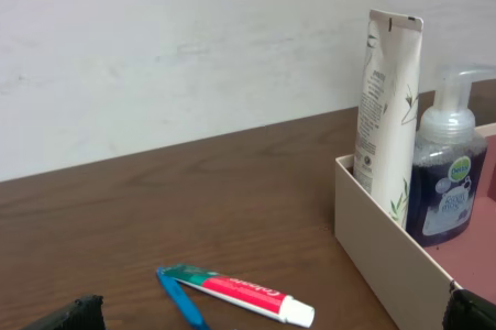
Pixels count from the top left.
- Going 30 centimeters along the direction the fingers point: short of the tube at (256, 298) still? Return JSON.
- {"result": false}
